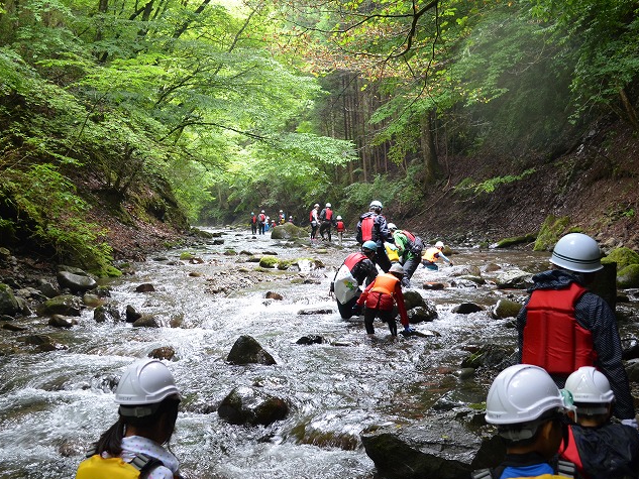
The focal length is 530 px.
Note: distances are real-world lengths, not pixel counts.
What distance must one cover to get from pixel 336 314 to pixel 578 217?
1020 centimetres

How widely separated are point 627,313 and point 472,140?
763 inches

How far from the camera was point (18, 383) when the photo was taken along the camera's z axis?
6606 mm

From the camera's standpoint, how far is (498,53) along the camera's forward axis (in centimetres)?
1992

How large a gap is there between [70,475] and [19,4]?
46.9 ft

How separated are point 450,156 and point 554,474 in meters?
27.3

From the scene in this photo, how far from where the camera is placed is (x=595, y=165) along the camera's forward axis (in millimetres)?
18207

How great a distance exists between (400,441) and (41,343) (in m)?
6.34

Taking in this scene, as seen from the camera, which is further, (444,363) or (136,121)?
(136,121)

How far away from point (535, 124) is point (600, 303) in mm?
21573

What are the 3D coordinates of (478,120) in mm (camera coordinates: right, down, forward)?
(7815, -5818, 26184)

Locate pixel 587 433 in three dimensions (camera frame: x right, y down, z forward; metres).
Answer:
(1.39, 1.01, 2.71)

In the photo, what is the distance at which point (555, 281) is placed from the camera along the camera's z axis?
131 inches

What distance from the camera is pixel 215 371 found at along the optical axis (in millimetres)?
7170

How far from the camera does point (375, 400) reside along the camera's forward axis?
5860mm

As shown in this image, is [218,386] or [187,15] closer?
[218,386]

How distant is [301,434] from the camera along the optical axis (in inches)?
205

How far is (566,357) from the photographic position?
3164 mm

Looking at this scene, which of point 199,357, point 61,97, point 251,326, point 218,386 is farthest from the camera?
point 61,97

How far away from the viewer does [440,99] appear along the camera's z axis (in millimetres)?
21361

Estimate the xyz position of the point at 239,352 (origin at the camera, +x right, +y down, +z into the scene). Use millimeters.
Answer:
(-1142, 1622, 7452)

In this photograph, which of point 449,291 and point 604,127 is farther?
point 604,127

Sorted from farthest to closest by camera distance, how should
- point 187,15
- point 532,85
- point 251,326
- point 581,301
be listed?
point 532,85, point 187,15, point 251,326, point 581,301
